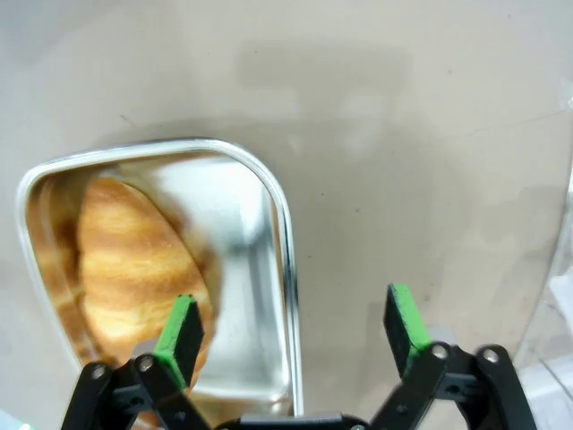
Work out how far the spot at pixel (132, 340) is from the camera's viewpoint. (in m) About 0.141 m from the camera.
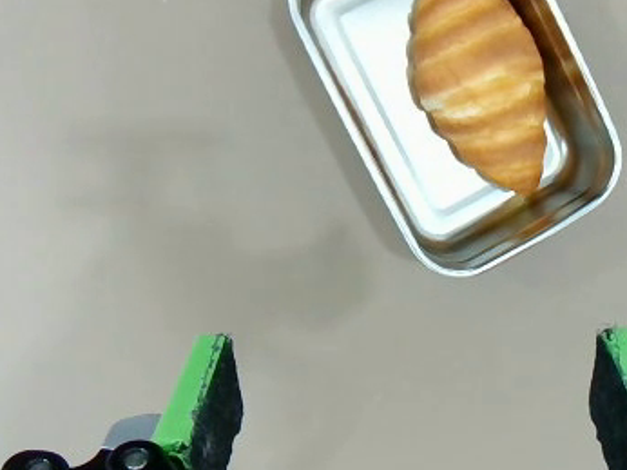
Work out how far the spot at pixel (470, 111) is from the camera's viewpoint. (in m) About 0.333 m from the camera.
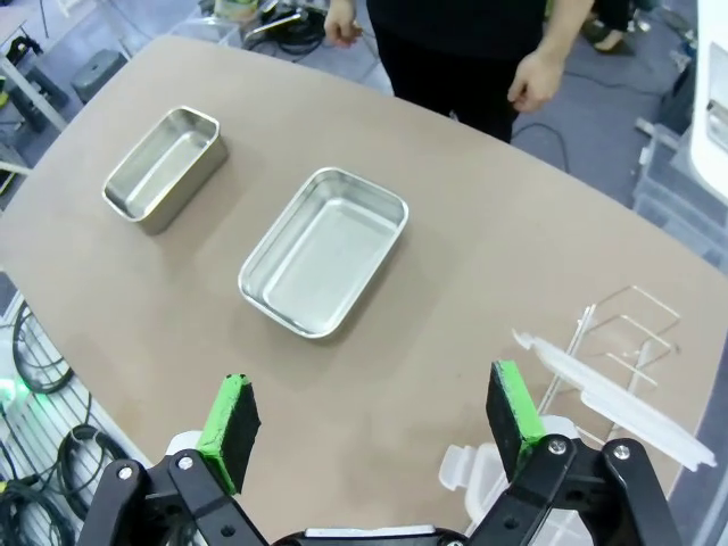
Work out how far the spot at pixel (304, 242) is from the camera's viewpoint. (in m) About 0.502 m from the camera.
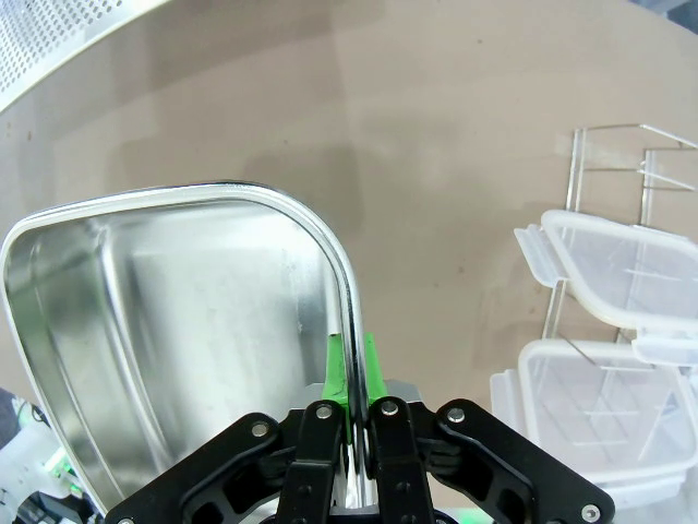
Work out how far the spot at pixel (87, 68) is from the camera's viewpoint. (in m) About 0.333 m from the camera.
